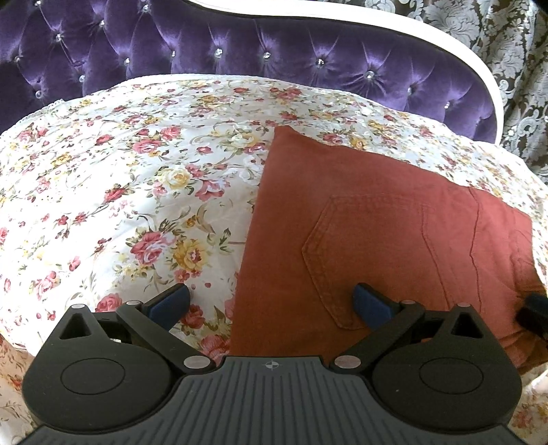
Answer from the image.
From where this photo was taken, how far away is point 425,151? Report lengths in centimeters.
about 31.4 centimeters

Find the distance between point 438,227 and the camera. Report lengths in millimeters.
about 182 millimeters

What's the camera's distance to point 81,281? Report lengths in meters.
about 0.136 meters

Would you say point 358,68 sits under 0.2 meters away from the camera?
no

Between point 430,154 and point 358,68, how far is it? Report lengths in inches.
about 8.5 inches

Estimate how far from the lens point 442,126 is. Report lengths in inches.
about 16.0 inches

